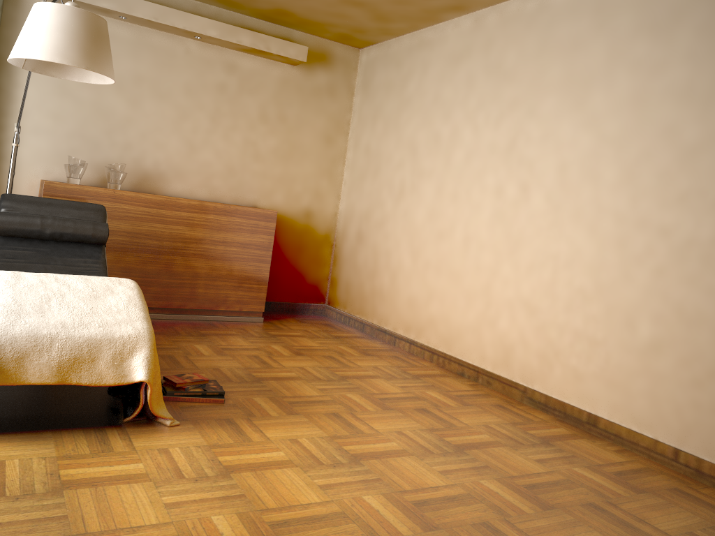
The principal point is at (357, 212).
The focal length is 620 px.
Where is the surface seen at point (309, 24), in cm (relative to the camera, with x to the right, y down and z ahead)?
(-40, -157, 515)

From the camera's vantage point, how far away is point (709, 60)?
2.83m

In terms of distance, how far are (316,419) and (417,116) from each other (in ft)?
8.85

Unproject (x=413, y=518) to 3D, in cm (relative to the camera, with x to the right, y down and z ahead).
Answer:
(18, 98, 196)

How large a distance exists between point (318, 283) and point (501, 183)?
7.52 feet

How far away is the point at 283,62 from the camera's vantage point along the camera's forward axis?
5304 mm

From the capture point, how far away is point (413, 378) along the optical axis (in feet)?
12.3

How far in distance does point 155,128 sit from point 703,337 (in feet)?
12.9

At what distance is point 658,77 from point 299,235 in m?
3.29

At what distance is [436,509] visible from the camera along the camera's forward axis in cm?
205

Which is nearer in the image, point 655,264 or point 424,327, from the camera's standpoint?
point 655,264

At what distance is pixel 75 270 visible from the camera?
11.1ft

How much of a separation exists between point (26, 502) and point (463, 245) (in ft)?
9.75

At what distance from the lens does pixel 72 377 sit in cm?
225

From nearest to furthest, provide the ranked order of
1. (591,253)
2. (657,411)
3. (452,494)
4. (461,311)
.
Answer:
1. (452,494)
2. (657,411)
3. (591,253)
4. (461,311)

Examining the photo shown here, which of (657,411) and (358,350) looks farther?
(358,350)

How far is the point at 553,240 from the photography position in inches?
138

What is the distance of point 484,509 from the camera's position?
2096 millimetres

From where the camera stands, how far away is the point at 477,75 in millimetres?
4234

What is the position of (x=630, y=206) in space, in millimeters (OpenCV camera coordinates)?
(1372, -32, 3094)

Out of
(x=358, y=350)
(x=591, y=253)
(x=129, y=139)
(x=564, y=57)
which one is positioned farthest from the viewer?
(x=129, y=139)

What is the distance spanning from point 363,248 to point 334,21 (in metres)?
1.88
